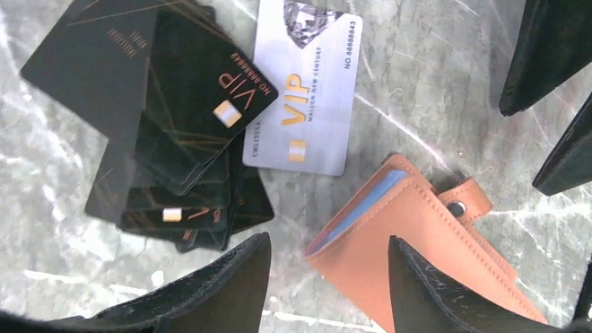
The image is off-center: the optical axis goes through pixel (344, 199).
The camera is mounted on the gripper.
(1) camera frame (x right, y up, z backward): where is the silver VIP card relative to the fingertip point, in inches?
Solution: (-0.5, 4.0, -2.0)
